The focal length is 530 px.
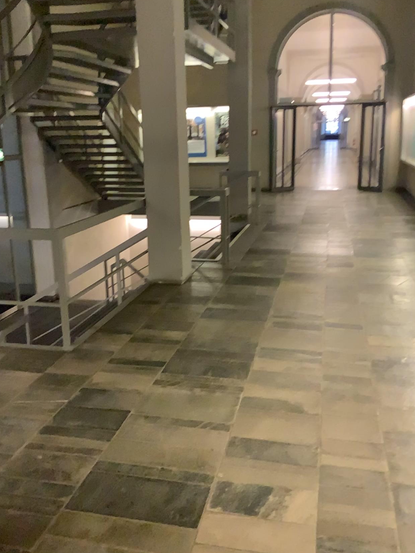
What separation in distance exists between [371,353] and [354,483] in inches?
59.1

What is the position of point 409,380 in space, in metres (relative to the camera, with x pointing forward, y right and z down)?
(3.35, 1.26, 0.65)

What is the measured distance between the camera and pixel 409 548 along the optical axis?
202cm

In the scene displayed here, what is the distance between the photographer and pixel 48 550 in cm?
204

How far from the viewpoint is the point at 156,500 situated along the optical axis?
229 cm

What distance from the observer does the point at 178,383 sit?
338 cm

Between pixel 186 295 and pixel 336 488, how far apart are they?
278 cm

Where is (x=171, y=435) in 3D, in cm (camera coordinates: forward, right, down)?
(278, -19, 82)

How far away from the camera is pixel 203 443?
271cm

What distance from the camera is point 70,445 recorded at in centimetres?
270

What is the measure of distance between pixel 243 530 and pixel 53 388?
167cm

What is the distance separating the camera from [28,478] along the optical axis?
244 cm

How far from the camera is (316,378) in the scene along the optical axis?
3.42 m

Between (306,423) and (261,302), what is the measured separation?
6.35 feet

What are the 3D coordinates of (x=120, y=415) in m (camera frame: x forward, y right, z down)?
(2.99, -0.48, 0.78)

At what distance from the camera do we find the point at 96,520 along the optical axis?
217cm

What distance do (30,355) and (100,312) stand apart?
913mm

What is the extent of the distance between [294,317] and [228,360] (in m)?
0.95
